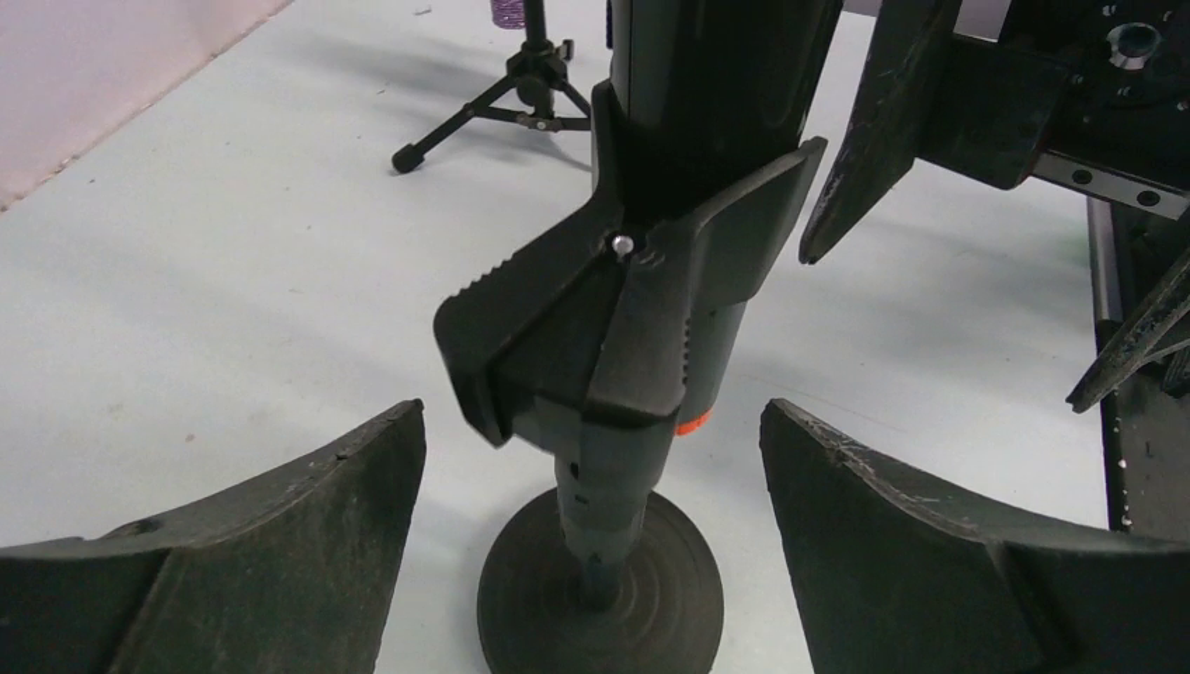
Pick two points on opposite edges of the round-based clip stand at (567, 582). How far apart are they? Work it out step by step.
Real size ≈ 10.7 cm
Edges: (480, 582), (720, 582)
Size in pixels = 720 - 480 = 240 px
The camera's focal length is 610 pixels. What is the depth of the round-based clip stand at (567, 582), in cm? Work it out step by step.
Distance from the camera = focal length * real size / size in pixels = 610 * 10.7 / 240 = 27.2 cm
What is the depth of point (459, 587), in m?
0.278
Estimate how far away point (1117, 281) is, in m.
0.377
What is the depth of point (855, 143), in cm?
20.4
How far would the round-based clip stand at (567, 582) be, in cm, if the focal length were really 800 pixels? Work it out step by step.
Distance from the camera = focal length * real size / size in pixels = 800 * 10.7 / 240 = 35.7 cm
